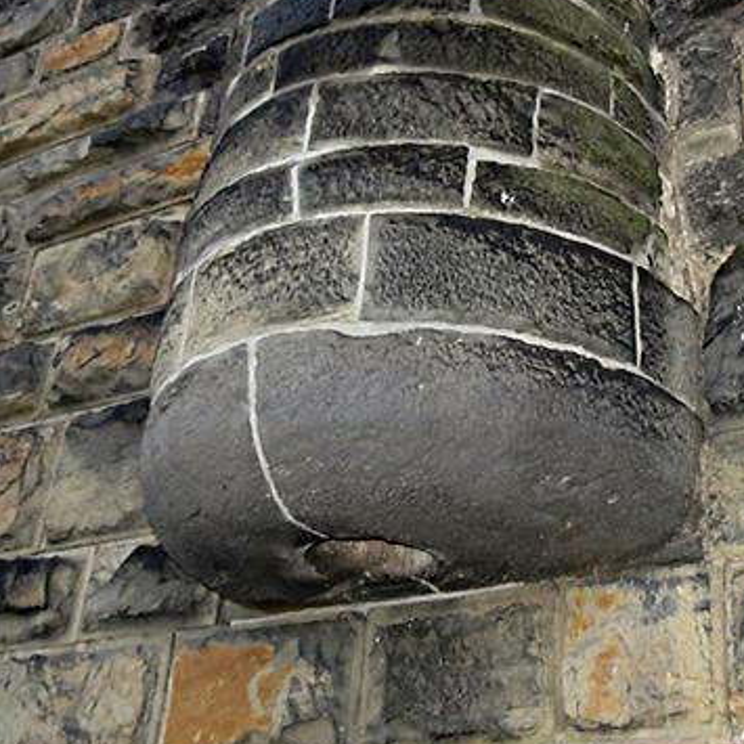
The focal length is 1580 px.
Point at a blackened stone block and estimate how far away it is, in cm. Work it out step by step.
Location: (499, 281)
Opposite edges: (369, 254), (633, 309)
Apparent size = sqrt((633 - 369)**2 + (309 - 254)**2) = 270 px
Physical size ~ 29.4 cm
Distance from the camera = focal length * physical size / apparent size = 1580 * 29.4 / 270 = 172.0 cm
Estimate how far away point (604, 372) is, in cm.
172.0
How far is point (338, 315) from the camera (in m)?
1.68
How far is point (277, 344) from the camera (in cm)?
168.1
